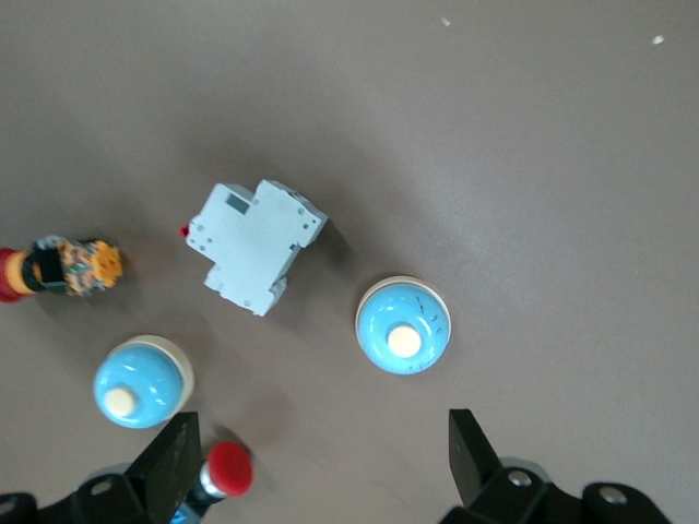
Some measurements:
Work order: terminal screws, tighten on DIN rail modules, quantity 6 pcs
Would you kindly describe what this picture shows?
A robot gripper's black fingers are seen over a plain grey surface holding a white block-shaped electrical device, two round blue objects with cream knobs, a patterned orange and black item with a red end, and a red-tipped item near the bottom.
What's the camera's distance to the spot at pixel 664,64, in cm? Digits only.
25.4
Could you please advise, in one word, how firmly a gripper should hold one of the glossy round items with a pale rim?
Gently
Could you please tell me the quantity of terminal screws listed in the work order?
6 pcs
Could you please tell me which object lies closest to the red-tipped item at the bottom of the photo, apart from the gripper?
A round blue object with a cream-coloured knob is next to it.
